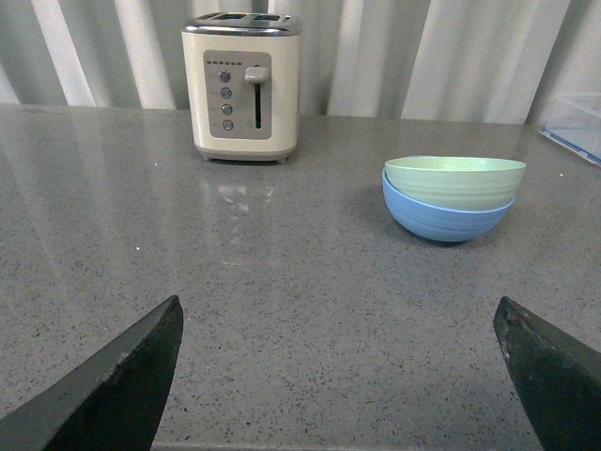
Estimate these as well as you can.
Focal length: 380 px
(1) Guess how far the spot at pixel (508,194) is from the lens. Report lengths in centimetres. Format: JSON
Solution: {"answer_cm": 35.3}
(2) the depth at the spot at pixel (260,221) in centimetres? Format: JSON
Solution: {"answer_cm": 42.1}
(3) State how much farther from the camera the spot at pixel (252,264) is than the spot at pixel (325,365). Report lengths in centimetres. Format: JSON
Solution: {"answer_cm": 9.3}
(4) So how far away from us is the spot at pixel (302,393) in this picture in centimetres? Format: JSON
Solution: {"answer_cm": 24.2}
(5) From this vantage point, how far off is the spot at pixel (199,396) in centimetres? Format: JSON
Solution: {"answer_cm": 23.7}
